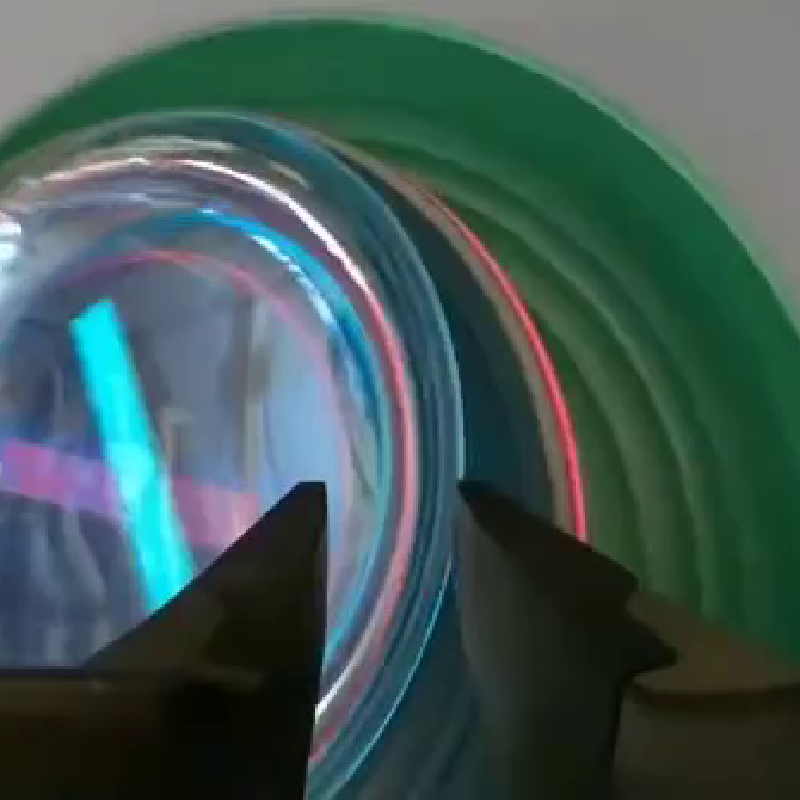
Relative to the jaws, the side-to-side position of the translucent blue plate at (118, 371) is 5.1cm left.
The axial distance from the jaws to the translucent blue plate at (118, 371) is 5.4cm.
